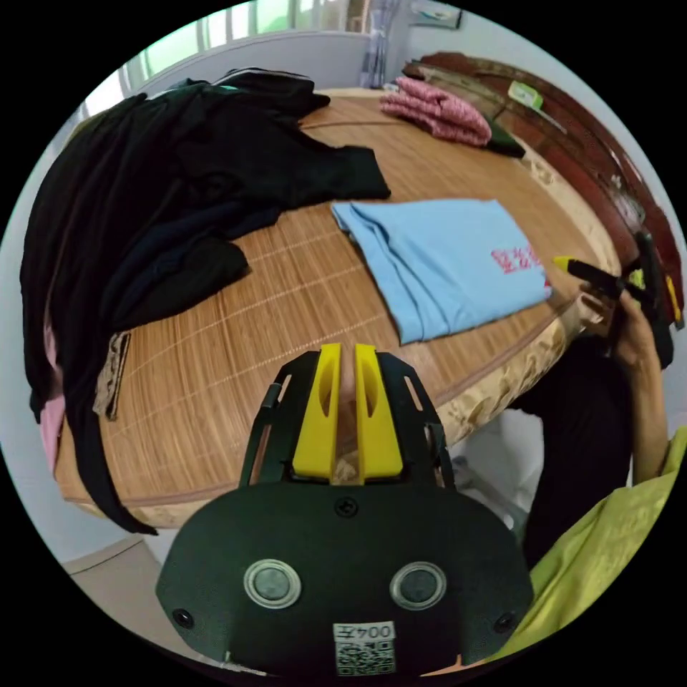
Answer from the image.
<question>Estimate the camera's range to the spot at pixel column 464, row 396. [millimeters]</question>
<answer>Depth: 232 millimeters.</answer>
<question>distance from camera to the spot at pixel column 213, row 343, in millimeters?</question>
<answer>About 237 millimeters.</answer>
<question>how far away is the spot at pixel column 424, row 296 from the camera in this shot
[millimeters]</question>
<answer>242 millimeters or so.</answer>
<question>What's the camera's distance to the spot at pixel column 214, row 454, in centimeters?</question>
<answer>Roughly 20 centimeters.</answer>
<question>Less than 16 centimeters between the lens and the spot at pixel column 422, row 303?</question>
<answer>no</answer>
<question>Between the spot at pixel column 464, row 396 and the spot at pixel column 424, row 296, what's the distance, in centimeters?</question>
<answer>It's about 14 centimeters.</answer>
